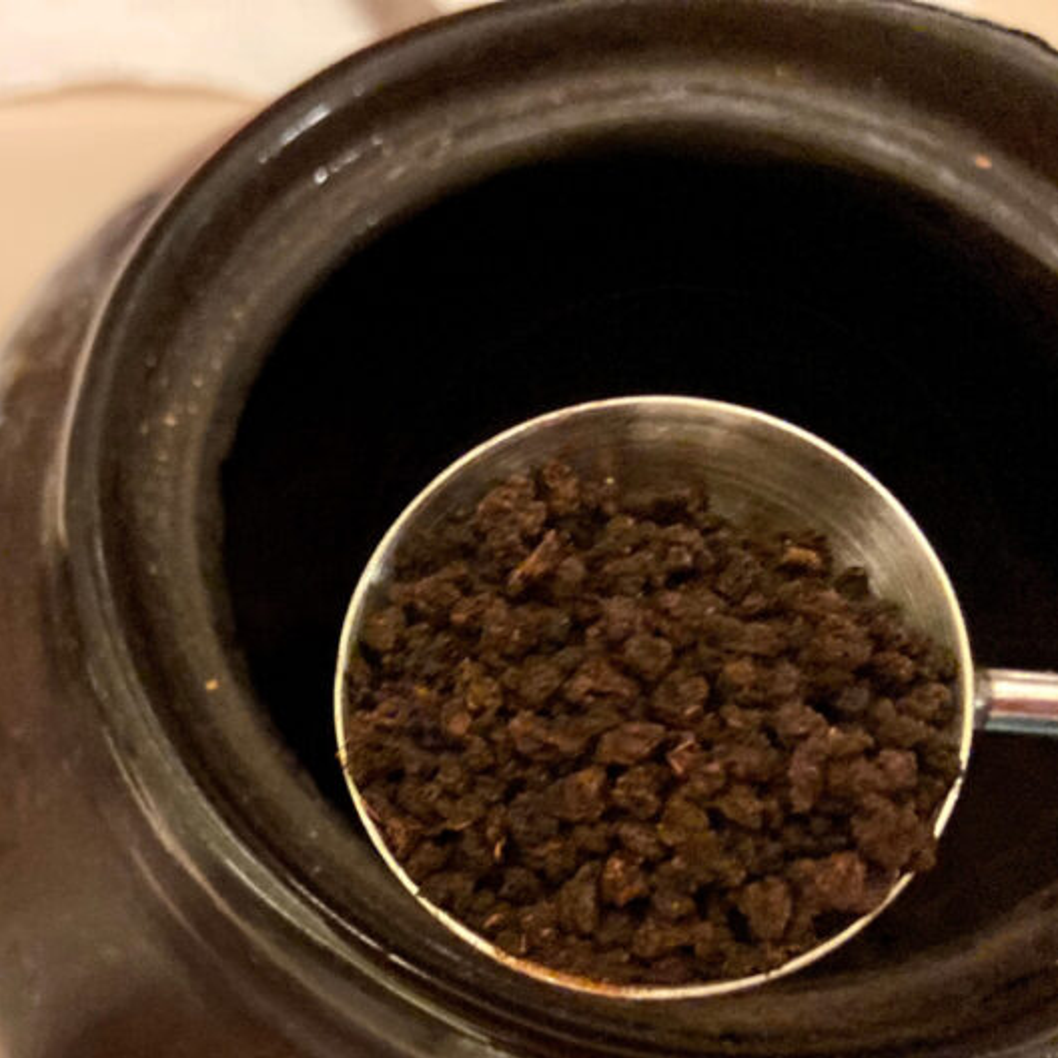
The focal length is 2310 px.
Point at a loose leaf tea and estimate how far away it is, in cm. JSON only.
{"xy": [646, 734], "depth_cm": 15.7}
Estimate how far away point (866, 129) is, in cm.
16.9
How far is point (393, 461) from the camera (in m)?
0.196
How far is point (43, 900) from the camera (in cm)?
15.9
